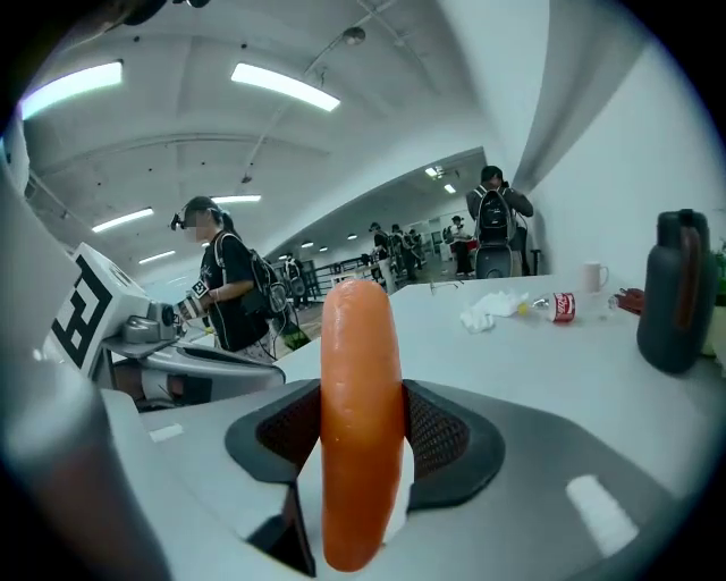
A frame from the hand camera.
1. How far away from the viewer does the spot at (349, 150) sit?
233.4 cm.
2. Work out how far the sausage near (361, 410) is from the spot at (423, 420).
3.3 cm.
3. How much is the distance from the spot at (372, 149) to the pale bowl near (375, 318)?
Pale bowl not visible.
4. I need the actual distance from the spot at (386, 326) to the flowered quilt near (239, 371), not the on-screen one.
Not found.
